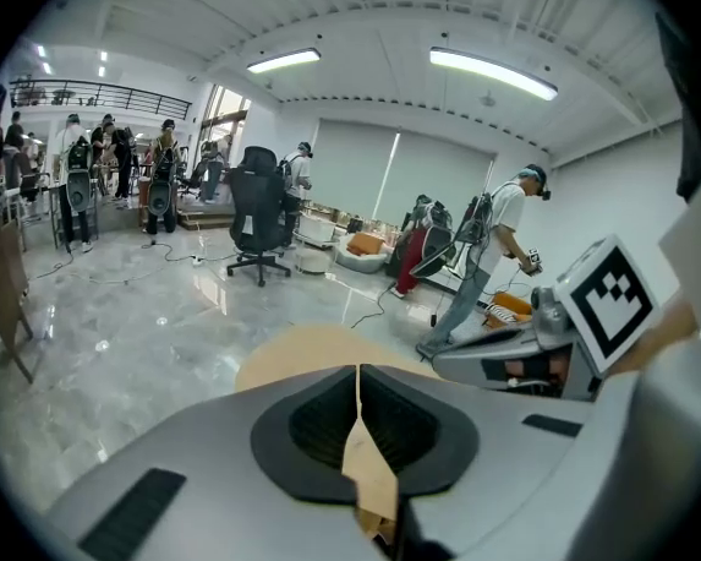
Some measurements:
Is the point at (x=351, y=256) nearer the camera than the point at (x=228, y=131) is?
yes

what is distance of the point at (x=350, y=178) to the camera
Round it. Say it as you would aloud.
three hundred twenty-eight centimetres

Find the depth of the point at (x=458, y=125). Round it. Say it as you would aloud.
two hundred twenty-five centimetres

